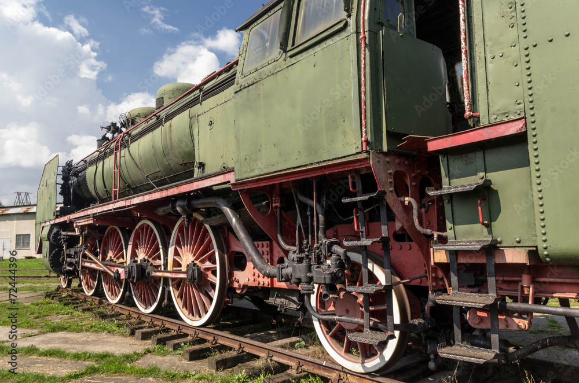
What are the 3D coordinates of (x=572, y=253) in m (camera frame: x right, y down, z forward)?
(1.61, 0.35, 2.34)

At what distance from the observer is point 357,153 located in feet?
10.5

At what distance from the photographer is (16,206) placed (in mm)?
33844

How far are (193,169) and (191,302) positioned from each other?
2156 millimetres

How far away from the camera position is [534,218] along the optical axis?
253cm

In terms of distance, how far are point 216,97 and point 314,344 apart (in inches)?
140

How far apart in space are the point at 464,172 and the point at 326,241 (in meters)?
1.42

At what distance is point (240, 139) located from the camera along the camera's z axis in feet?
15.0

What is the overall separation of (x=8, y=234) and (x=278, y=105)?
3530 cm

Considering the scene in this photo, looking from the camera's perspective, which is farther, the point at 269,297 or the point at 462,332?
the point at 269,297

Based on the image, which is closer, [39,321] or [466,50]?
[466,50]

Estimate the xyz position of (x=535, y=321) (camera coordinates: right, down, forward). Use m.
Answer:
(4.04, 2.15, 6.74)

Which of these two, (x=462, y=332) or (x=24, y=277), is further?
(x=24, y=277)

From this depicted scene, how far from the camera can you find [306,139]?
3711 millimetres

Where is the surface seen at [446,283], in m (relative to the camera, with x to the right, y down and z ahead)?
(1.22, 0.72, 3.20)

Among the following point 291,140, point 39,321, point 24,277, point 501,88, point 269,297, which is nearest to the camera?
point 501,88

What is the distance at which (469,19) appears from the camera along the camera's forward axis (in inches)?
128

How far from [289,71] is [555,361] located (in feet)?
12.7

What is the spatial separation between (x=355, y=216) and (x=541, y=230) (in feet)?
4.82

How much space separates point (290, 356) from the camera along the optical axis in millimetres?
4430

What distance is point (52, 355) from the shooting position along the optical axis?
18.1ft

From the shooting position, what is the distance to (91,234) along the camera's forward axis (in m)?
10.3

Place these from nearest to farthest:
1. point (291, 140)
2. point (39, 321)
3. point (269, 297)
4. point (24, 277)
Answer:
point (291, 140) < point (269, 297) < point (39, 321) < point (24, 277)
